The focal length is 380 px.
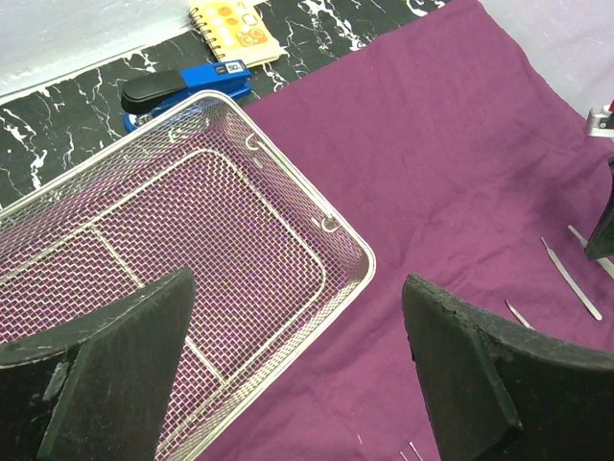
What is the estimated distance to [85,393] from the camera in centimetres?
7.6

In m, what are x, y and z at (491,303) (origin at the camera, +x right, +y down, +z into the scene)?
(0.231, 0.084, 0.451)

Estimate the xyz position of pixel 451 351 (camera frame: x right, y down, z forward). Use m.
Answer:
(0.040, 0.031, 0.099)

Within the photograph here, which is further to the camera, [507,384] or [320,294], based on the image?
[320,294]

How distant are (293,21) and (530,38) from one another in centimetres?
39.6

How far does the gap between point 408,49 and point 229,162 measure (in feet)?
1.055

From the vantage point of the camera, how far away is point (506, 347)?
7.5 centimetres

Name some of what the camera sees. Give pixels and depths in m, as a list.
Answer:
- orange notebook (235, 19): 0.475 m
- blue stapler (182, 88): 0.387 m

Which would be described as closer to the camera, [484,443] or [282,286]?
[484,443]

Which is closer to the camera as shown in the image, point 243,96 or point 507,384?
point 507,384

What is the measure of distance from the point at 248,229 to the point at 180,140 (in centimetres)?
12.0

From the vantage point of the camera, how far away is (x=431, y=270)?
443mm

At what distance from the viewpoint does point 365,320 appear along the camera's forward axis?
0.406 metres

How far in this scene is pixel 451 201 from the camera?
0.479 meters

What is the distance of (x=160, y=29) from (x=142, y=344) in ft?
1.541

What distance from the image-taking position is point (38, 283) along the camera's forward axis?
1.137 ft

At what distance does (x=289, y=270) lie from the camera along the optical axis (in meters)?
0.405

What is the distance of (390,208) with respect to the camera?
1.497ft
